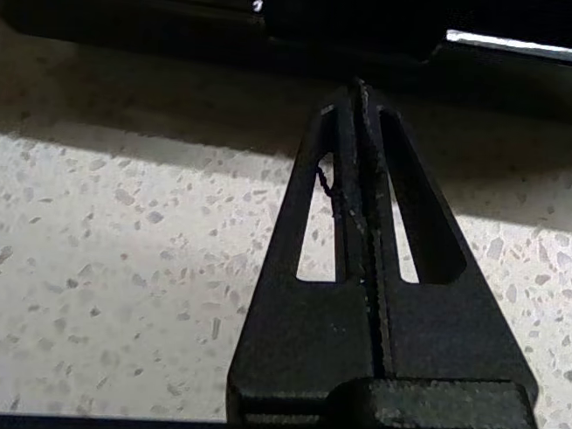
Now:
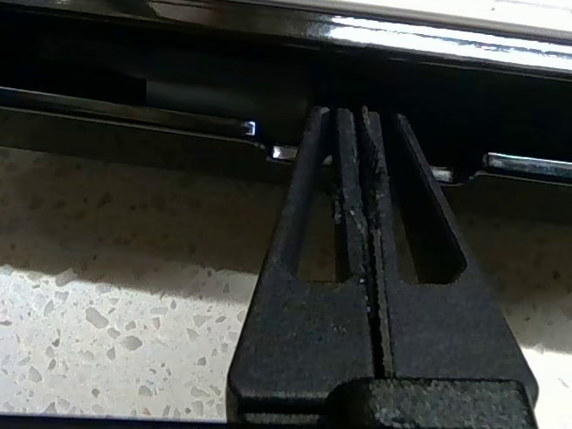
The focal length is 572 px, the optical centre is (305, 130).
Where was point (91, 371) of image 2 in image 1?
[120, 239]
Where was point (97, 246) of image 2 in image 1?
[124, 138]
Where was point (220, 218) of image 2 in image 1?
[230, 117]
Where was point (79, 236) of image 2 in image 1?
[109, 129]
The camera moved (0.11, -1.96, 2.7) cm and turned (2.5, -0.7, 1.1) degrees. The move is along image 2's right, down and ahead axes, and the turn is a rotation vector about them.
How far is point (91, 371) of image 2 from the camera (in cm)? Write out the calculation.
In image 1: (120, 239)
Lens distortion: small
Corrected for the turn = (120, 239) rotated by (-2.5, 0.7, -1.1) degrees = (128, 268)
Disparity in y = 268 - 371 = -103 px
Pixels from centre = 268 - 130 = 138 px
Depth = (focal length × move down - pixels from centre × move ahead) / disparity = (572 × (-1.96) - 138 × 2.7) / (-103) = (-1121.12 - 372.6) / (-103) = -1493.72 / (-103) = 14.5 cm
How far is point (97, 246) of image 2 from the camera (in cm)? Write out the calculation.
In image 1: (124, 138)
Lens distortion: small
Corrected for the turn = (124, 138) rotated by (-2.5, 0.7, -1.1) degrees = (132, 166)
Disparity in y = 166 - 246 = -80 px
Pixels from centre = 166 - 130 = 36 px
Depth = (focal length × move down - pixels from centre × move ahead) / disparity = (572 × (-1.96) - 36 × 2.7) / (-80) = (-1121.12 - 97.2) / (-80) = -1218.32 / (-80) = 15.2 cm
